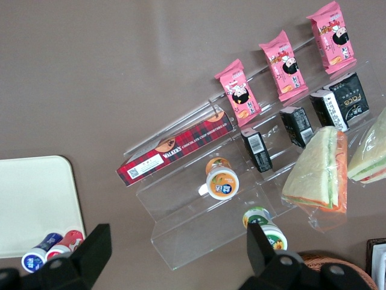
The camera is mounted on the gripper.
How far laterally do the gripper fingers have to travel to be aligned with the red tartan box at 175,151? 3.0 centimeters left.
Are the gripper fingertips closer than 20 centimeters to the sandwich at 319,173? Nope.
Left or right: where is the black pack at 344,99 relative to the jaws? Right.
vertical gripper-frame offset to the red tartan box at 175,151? 0.5 centimeters up.
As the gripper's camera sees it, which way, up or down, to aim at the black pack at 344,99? Up.
